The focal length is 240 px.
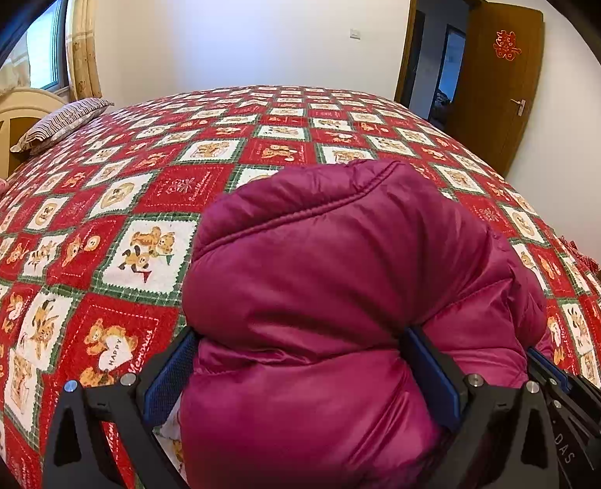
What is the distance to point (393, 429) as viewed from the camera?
60 mm

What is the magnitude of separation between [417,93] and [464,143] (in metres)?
1.86

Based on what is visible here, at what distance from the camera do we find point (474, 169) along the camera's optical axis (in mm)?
375

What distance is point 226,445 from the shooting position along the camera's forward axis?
60 mm

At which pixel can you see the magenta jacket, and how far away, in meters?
[337,263], 0.086 meters

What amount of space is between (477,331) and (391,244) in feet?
0.21

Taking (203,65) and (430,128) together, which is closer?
(430,128)

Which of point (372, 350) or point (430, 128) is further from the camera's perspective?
point (430, 128)

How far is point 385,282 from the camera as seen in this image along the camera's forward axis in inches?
3.54

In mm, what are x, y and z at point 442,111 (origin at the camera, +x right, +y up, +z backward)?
(2385, 2286, -3058)

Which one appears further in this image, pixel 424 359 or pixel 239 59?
pixel 239 59

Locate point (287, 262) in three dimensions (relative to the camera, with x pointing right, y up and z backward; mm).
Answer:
(-5, -6, -86)

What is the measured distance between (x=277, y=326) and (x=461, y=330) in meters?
0.09

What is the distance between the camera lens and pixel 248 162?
275mm

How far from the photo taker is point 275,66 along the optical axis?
150.8cm

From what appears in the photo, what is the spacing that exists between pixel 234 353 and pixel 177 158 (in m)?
0.30

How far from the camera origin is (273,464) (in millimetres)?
57

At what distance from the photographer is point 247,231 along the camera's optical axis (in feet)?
0.30
